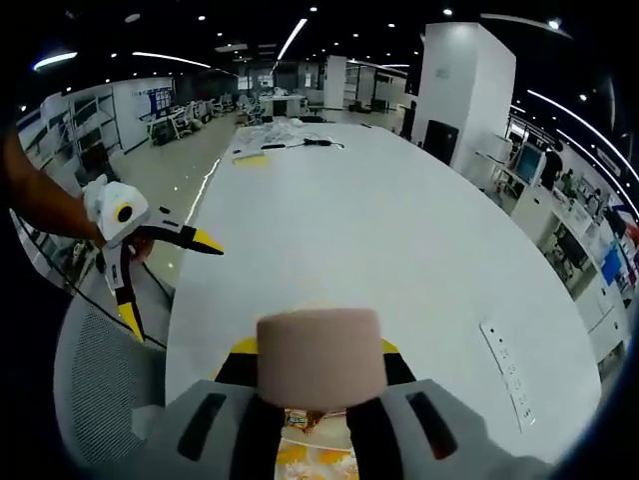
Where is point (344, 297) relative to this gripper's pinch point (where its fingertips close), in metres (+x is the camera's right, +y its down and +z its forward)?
(0.038, 0.042, 0.236)

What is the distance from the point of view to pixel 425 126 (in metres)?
2.420

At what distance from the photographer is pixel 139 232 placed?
0.223 m

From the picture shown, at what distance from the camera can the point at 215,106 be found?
17.224ft

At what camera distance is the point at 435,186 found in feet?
2.447

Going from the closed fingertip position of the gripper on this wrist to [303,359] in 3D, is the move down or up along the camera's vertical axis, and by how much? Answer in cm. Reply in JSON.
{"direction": "up", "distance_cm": 2.0}

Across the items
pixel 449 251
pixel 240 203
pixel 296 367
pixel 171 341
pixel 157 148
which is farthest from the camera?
pixel 157 148

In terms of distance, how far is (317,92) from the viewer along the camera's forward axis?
5.077 meters

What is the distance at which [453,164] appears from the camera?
7.075 ft

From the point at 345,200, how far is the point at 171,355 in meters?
0.568

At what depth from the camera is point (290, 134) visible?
43.07 inches

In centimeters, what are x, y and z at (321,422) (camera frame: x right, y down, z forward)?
(0.6, 23.6, 20.2)

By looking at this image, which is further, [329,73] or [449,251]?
[329,73]

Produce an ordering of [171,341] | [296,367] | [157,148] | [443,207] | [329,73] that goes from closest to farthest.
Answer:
[296,367]
[171,341]
[443,207]
[157,148]
[329,73]

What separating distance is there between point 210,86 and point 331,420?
770.6cm

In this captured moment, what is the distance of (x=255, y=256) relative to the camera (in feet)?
1.393

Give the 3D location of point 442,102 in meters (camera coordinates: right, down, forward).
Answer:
(1.661, -1.851, 1.960)

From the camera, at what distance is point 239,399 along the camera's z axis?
0.051 metres

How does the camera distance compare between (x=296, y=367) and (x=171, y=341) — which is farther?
(x=171, y=341)

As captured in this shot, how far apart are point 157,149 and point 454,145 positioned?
252.28 inches

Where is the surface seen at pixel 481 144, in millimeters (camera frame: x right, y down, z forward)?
(2195, -1307, 1943)

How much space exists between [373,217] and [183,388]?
0.565 m

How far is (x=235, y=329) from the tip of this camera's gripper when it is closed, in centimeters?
24.2

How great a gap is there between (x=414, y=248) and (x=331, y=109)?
6.445 metres

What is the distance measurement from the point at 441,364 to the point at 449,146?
2.652 meters

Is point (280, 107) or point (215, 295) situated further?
point (280, 107)

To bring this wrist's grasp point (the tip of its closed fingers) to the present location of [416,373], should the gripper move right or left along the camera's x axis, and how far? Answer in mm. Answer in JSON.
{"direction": "right", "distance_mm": 144}
